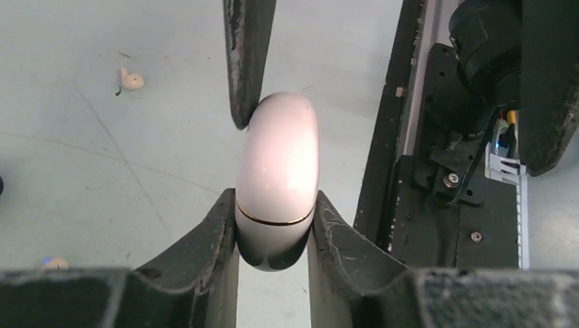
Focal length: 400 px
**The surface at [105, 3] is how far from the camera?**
Somewhere near 429mm.

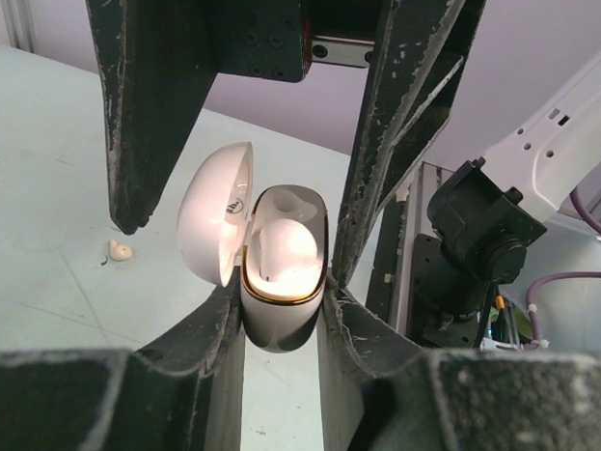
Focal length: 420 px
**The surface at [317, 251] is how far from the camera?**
Somewhere near 111mm.

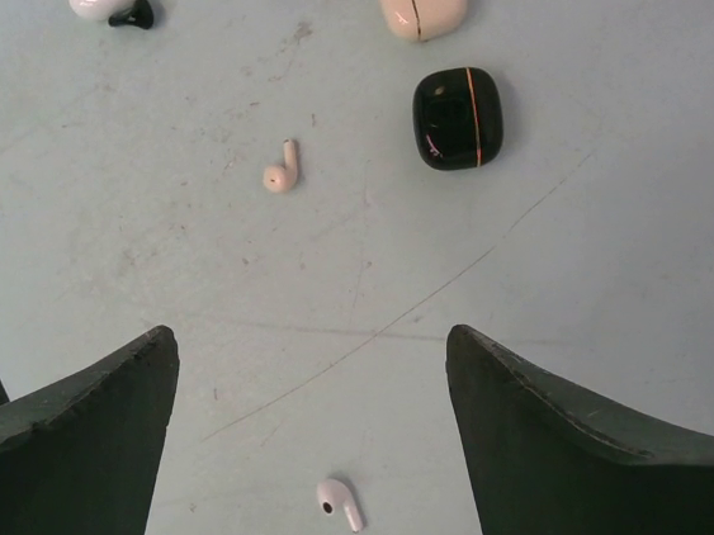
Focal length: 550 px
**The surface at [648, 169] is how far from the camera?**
Somewhere near 294mm.

